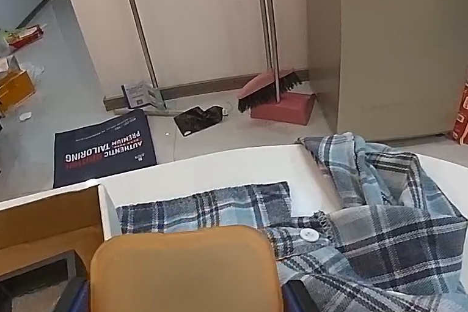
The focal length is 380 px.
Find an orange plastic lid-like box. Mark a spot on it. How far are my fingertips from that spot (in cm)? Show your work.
Where the fingertips would meet: at (185, 292), depth ≈ 12.9 cm
Orange plastic lid-like box: at (192, 295), depth ≈ 10.8 cm
Forward = object depth − fingertip depth = 10.8 − 12.9 = -2.1 cm
Right of the fingertips ≈ 0.2 cm
Down from the fingertips ≈ -0.5 cm
Total distance = √(forward² + right² + down²) = √((-2.1)² + 0.2² + (-0.5)²) = 2.2 cm
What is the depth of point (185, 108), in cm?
162.6
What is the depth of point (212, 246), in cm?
11.4
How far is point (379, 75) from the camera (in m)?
1.053
